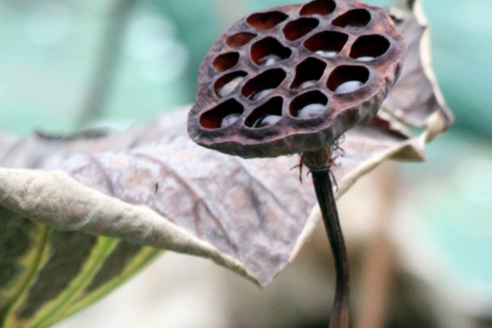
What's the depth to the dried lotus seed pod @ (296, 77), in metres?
0.725 meters
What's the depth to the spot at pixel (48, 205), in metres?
0.748 meters
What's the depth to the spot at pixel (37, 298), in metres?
0.848 meters
